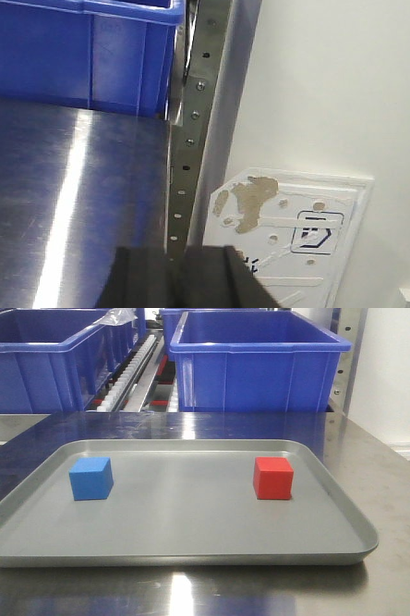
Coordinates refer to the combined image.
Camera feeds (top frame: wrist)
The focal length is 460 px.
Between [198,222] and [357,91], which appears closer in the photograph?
[357,91]

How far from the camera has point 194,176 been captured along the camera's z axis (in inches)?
31.20

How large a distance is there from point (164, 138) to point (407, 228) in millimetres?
620

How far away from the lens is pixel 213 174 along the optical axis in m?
0.945

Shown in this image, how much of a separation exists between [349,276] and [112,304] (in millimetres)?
975

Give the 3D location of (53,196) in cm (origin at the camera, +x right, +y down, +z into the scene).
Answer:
(-13.1, 3.7, 39.0)

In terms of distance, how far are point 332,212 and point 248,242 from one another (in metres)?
0.170

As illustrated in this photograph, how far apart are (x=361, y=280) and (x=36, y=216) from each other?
811 millimetres

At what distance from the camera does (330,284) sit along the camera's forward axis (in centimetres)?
97.4

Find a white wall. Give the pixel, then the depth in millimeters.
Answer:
[360,59], 794 millimeters

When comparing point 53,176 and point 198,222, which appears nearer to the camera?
point 53,176

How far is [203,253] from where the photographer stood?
4.32 inches

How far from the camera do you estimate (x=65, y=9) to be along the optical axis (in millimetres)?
513

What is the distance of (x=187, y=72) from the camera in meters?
0.714

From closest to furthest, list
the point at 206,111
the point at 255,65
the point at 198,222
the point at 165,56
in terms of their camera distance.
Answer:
the point at 165,56, the point at 206,111, the point at 255,65, the point at 198,222

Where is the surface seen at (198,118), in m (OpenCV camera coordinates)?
(-0.011, -0.056, 0.732)

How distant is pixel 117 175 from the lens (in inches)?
17.39

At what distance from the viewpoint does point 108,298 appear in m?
0.093
